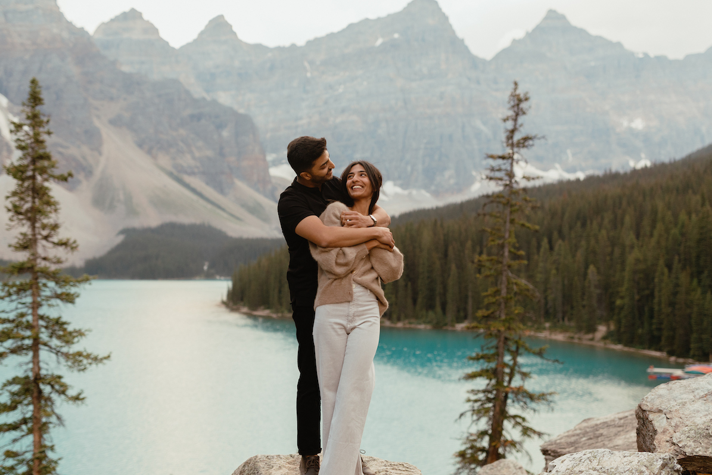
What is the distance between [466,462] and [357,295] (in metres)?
17.6

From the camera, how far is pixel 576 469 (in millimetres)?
5227

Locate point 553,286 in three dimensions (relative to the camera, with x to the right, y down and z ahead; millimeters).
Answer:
(28592, 7189, 79302)

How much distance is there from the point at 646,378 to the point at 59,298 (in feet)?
156

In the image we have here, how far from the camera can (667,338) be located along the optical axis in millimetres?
59714

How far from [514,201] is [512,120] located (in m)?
3.08

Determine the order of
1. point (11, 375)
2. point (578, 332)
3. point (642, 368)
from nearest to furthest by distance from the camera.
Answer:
point (11, 375) < point (642, 368) < point (578, 332)

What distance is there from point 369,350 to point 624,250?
8169cm

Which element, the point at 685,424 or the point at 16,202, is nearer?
the point at 685,424

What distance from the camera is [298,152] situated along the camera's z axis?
195 inches

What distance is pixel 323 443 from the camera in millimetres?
4987

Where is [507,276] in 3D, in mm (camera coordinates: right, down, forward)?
(5623, 1472, 20386)

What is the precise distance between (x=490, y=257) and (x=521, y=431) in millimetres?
6584

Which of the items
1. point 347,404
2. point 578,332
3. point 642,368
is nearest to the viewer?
point 347,404

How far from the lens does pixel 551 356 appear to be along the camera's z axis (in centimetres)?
5796

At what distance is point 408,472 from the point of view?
241 inches

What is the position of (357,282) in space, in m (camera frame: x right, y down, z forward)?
(0.02, 0.39, 4.78)

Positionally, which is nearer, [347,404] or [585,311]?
[347,404]

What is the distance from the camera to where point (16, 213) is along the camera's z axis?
15948 mm

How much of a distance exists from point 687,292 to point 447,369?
2967 centimetres

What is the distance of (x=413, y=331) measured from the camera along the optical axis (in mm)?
77997

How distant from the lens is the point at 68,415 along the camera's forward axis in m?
35.9

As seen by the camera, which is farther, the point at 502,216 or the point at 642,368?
the point at 642,368
